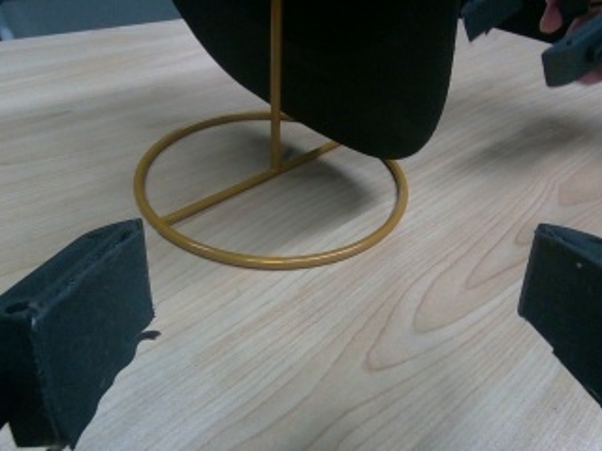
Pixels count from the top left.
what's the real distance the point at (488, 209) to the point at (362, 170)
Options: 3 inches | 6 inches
3 inches
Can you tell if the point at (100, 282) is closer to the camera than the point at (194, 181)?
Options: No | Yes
Yes
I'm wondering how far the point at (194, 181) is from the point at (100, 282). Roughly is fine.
7 inches
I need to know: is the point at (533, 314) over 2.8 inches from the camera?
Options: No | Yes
Yes
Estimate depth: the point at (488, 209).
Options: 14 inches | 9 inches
9 inches
